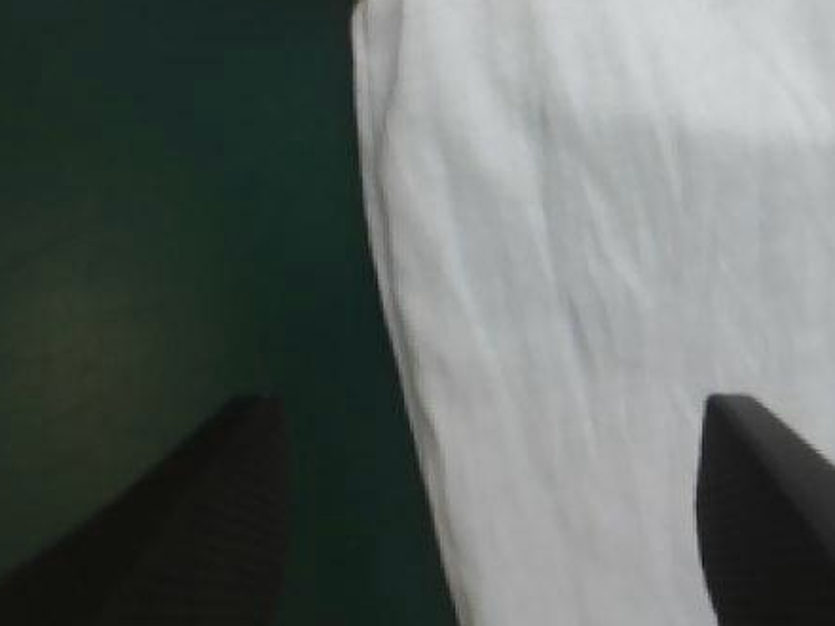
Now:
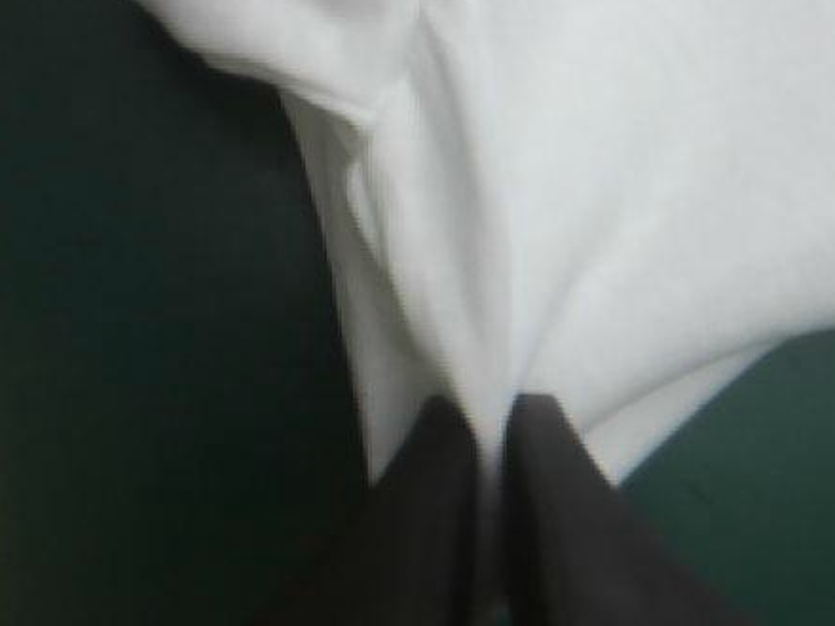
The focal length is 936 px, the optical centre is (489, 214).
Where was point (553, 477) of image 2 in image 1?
on the gripper
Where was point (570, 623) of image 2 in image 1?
on the gripper
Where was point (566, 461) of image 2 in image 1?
on the gripper
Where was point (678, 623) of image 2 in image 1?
on the gripper
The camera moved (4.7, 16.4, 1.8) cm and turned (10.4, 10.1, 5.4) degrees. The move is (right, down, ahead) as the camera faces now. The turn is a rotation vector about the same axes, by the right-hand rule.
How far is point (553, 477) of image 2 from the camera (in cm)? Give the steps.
Match in image 1: it moves with the camera, so can't triangulate
Depth by eye ≈ 9.4 cm
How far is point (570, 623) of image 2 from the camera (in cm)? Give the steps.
Match in image 1: it moves with the camera, so can't triangulate
Depth by eye ≈ 7.0 cm
